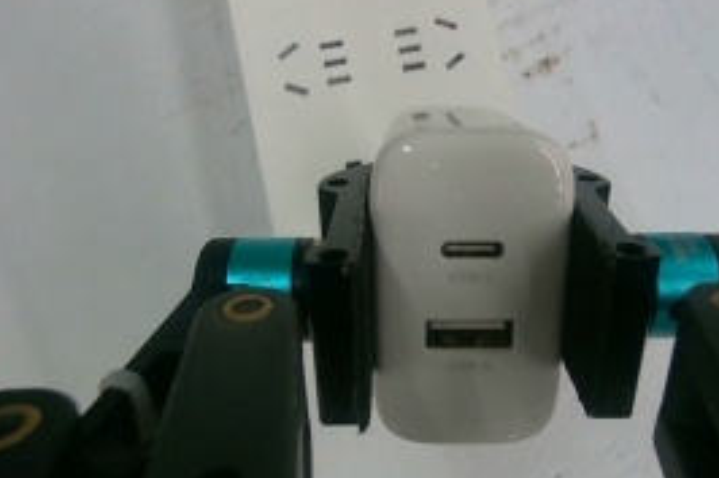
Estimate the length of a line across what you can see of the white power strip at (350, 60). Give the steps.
True size ~ 8.4 cm
Opposite edges: (247, 81), (494, 33)
Size in pixels = sqrt((494 - 247)**2 + (81 - 33)**2) = 252 px
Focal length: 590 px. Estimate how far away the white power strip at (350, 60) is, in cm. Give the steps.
Distance = focal length * true size / size in pixels = 590 * 8.4 / 252 = 19.7 cm
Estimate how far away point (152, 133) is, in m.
0.215
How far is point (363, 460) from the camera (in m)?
0.204
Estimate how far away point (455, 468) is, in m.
0.206
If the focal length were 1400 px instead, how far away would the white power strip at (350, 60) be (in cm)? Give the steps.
Distance = focal length * true size / size in pixels = 1400 * 8.4 / 252 = 46.7 cm
